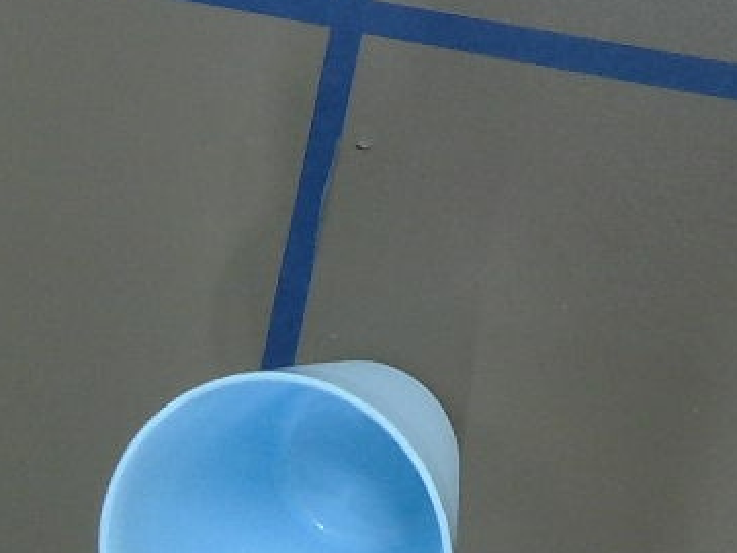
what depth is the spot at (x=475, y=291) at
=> Roughly 0.274 meters
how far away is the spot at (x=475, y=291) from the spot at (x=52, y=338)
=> Roughly 0.133 meters
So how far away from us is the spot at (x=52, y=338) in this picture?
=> Roughly 0.305 meters
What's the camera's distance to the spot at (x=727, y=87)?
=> Roughly 0.254 meters
